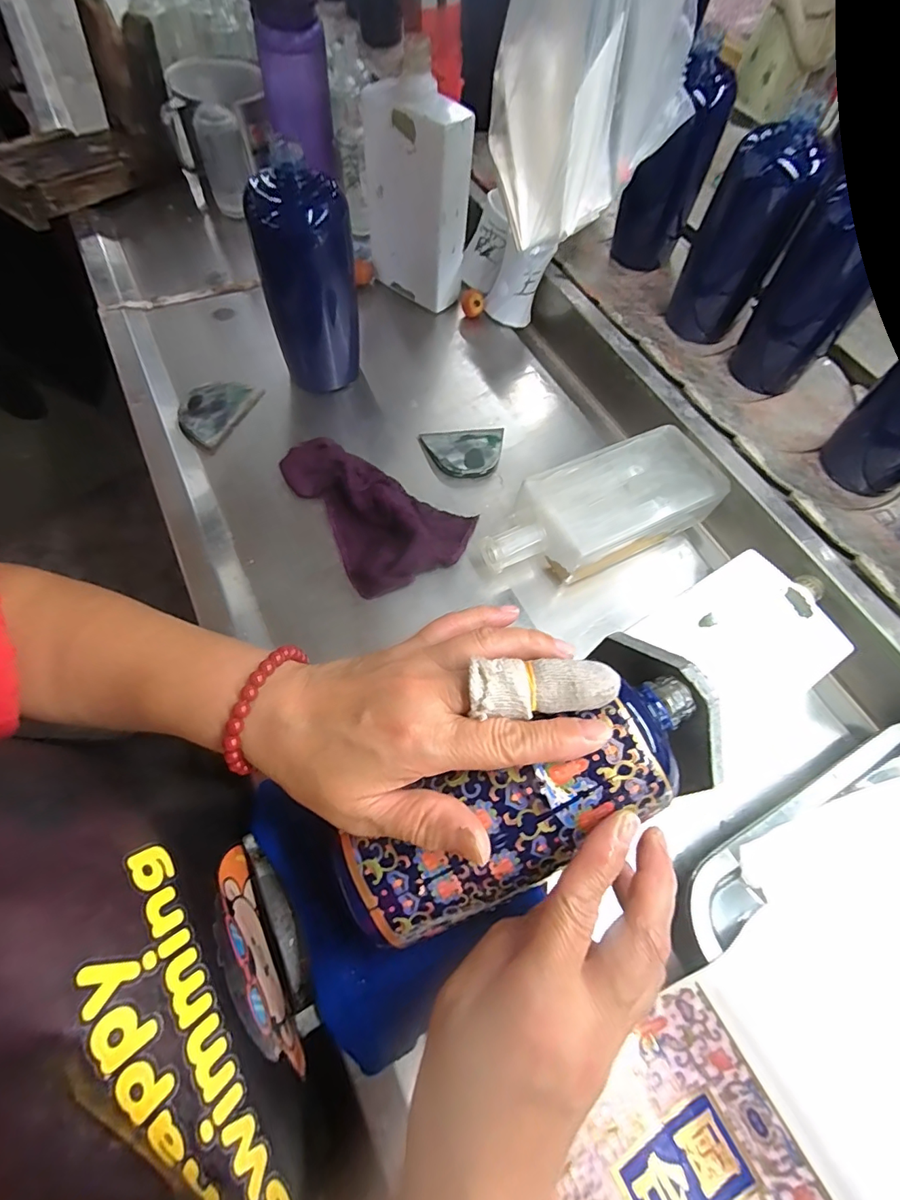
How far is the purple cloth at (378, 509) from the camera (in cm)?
43.0
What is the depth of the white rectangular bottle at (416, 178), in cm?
51.7
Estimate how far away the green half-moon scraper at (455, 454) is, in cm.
47.7
